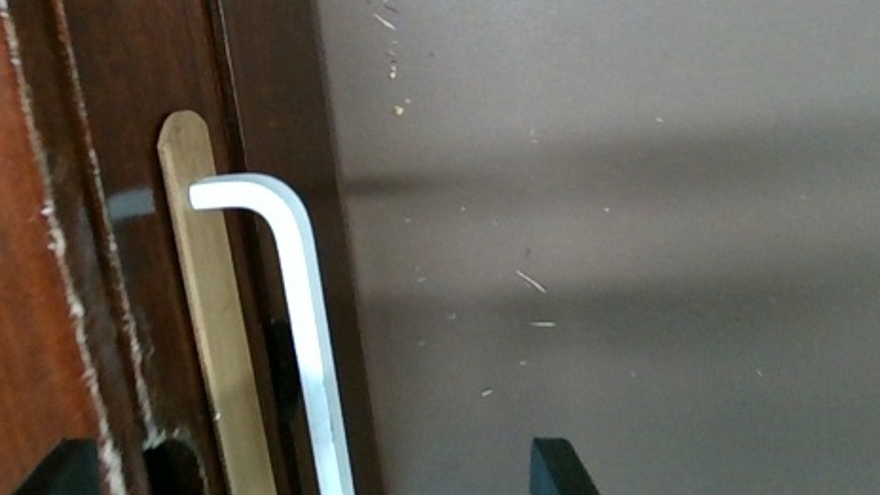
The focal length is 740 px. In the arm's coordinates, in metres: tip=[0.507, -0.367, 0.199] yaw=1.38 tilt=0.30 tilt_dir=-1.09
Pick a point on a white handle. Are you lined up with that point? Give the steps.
White handle: at (304, 334)
Going straight down, the gripper lands at: (437, 203)
Gap right in the picture ≈ -0.016 m
Gap up in the picture ≈ 0.009 m, ignoring height (the point only appears below the landing spot because of the viewpoint)
Picture right, in the arm's axes = (cos(yaw), sin(yaw)) = (cos(1.38), sin(1.38)) = (0.190, 0.982)
Picture up, in the arm's axes = (-sin(yaw), cos(yaw)) = (-0.982, 0.190)
Move = gap right × picture right + gap up × picture up = -0.016 × (0.190, 0.982) + 0.009 × (-0.982, 0.190) = (-0.012, -0.014) m
Target = tip + move = (0.507, -0.367) + (-0.012, -0.014) = (0.495, -0.381) m
Length of the move = √((-0.012)² + (-0.014)²) = 0.018 m
Lined up (within 0.02 m)? 0.018 < 0.02, so yes
